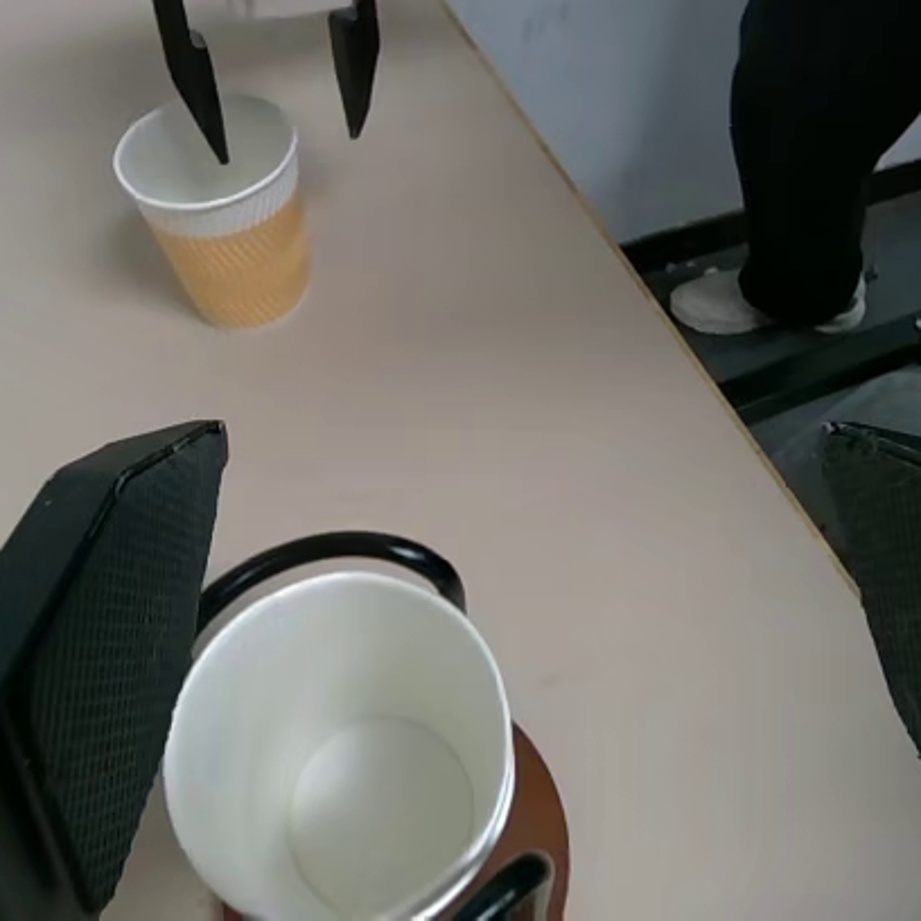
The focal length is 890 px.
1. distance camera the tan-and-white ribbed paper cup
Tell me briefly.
Depth: 34.0 cm.
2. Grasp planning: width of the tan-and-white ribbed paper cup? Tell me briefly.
Looks like 6.0 cm.
